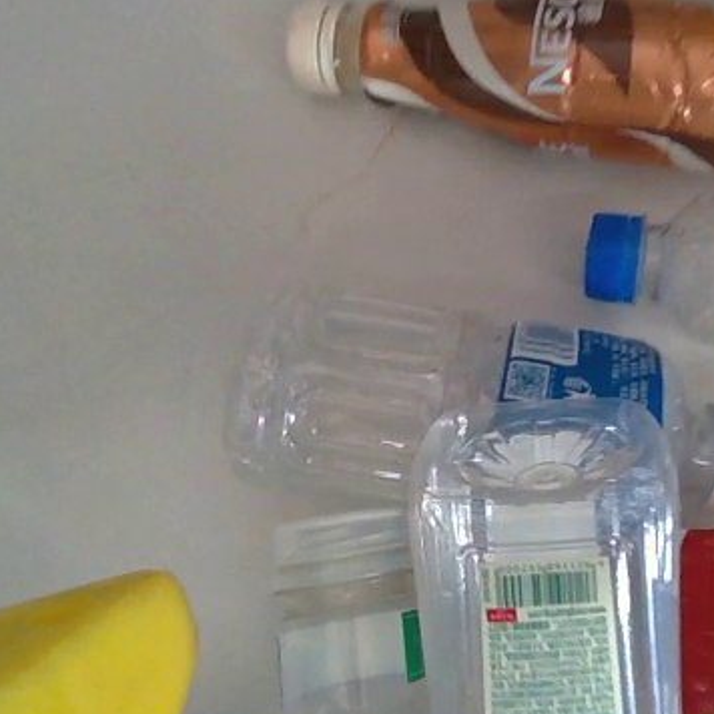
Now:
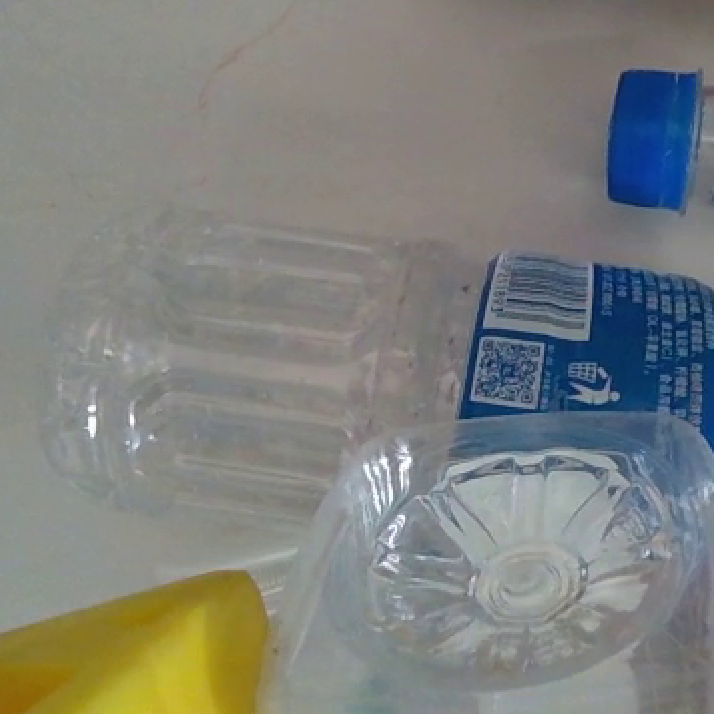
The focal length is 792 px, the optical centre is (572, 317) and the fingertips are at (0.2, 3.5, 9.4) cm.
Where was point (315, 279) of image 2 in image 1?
[402, 329]
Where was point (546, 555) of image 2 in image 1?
[557, 469]
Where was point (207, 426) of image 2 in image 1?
[335, 413]
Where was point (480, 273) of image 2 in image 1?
[506, 330]
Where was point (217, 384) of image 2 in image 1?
[342, 387]
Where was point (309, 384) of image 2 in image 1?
[401, 387]
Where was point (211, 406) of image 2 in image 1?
[338, 400]
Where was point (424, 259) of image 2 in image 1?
[469, 321]
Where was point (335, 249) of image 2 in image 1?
[413, 312]
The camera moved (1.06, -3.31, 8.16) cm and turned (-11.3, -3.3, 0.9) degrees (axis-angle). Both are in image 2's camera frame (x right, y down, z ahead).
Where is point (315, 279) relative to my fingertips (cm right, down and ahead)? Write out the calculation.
Same point in image 1: (402, 329)
Lens distortion: small
Corrected for the turn = (402, 329) rotated by (11.3, 3.3, -0.9) degrees = (446, 174)
Shift in x = 446 - 315 = 131 px
Pixels from centre = 446 - 572 = -126 px
Depth = (focal length × move right - pixels from centre × move ahead) / shift = (792 × 1.06 - (-126) × 8.16) / 131 = (839.52 - (-1028.16)) / 131 = 1867.68 / 131 = 14.3 cm
Right of the camera = (x - centre x) × depth / focal length = (315 - 572) × 14.3 / 792 = -4.6 cm
Down from the camera = (y - centre y) × depth / focal length = (279 - 317) × 14.3 / 792 = -0.7 cm
Offset = (right, down, depth) - fingertips = (-4.6, -0.7, 14.3) - (0.2, 3.5, 9.4) = (-4.8, -4.2, 4.9) cm
Would the fingertips close on that exact spot? no
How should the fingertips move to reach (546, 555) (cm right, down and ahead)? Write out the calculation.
Same point in image 1: (557, 469)
Lens distortion: small
Corrected for the turn = (557, 469) rotated by (11.3, 3.3, -0.9) degrees = (604, 311)
Shift in y = 311 - 555 = -244 px
Pixels from centre = 311 - 317 = -6 px
Depth = (focal length × move down - pixels from centre × move ahead) / shift = (792 × (-3.31) - (-6) × 8.16) / (-244) = (-2621.52 - (-48.96)) / (-244) = -2572.56 / (-244) = 10.5 cm
Right of the camera = (x - centre x) × depth / focal length = (546 - 572) × 10.5 / 792 = -0.3 cm
Down from the camera = (y - centre y) × depth / focal length = (555 - 317) × 10.5 / 792 = 3.2 cm
Offset = (right, down, depth) - fingertips = (-0.3, 3.2, 10.5) - (0.2, 3.5, 9.4) = (-0.5, -0.3, 1.1) cm
Would the fingertips close on that exact spot? maybe
